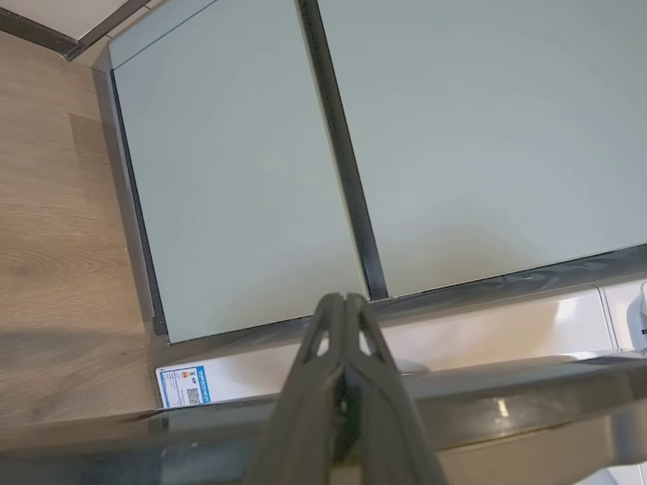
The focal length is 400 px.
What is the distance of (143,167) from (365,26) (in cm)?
41.1

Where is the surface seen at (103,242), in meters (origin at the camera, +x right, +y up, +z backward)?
(-0.395, 0.000, -0.737)

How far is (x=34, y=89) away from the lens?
709 mm

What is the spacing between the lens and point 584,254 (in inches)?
15.29

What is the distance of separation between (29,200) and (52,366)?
26.4cm

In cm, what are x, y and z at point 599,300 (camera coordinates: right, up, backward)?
(28.0, -5.9, -38.8)

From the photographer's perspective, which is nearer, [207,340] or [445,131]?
[445,131]

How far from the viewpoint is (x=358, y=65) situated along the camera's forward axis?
48.3 centimetres

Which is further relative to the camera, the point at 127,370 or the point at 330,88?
the point at 127,370

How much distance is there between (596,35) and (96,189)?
0.781 m

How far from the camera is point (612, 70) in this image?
0.367 m

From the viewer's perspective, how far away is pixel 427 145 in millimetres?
449

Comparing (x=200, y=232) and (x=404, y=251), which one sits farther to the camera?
(x=200, y=232)

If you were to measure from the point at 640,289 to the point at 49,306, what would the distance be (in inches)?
30.70

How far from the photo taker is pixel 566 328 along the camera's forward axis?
1.311 feet

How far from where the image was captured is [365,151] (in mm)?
484

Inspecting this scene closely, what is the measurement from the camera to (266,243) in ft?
1.835

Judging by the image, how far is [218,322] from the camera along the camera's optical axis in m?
0.612

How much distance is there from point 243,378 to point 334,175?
327 mm

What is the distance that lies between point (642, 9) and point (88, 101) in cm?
85.8

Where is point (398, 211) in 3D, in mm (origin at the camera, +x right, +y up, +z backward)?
(89, 35, -470)
